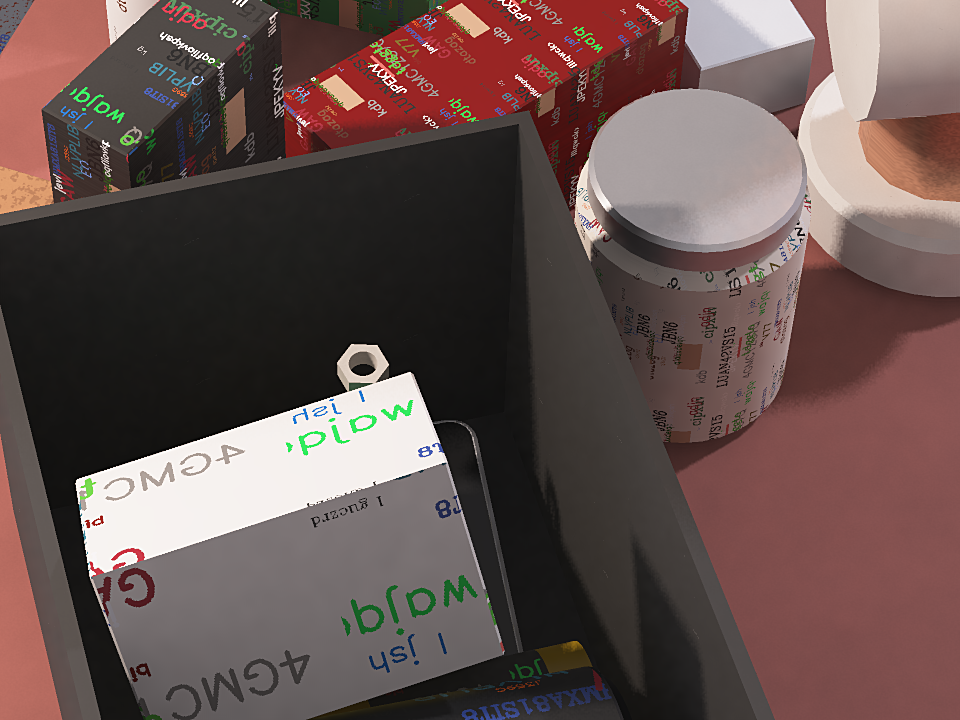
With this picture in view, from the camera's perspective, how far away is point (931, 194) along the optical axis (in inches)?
47.30

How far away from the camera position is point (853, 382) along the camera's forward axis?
1.19 meters

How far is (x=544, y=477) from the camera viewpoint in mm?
1123

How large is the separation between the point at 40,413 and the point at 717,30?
345 millimetres

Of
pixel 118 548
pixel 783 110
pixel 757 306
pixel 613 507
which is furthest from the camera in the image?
pixel 783 110

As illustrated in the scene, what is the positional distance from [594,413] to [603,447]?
0.01 meters

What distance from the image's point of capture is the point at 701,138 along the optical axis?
110.8cm

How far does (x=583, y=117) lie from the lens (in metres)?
1.20

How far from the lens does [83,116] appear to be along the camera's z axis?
1.03 metres

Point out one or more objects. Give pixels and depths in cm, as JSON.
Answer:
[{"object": "box", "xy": [289, 562], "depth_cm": 90.8}, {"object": "jar", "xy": [698, 252], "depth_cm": 107.6}]

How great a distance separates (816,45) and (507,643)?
0.37 meters

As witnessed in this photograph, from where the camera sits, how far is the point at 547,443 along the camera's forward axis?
1.10 m

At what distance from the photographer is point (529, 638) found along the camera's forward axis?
1107 mm

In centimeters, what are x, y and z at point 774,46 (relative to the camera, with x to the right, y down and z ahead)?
(12.4, -13.2, 124.6)

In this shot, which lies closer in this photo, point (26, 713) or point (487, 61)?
point (26, 713)

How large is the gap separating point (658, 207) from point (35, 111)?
318 millimetres

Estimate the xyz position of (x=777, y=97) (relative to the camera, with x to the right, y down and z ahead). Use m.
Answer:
(0.127, -0.112, 1.272)

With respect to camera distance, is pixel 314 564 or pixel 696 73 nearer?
pixel 314 564
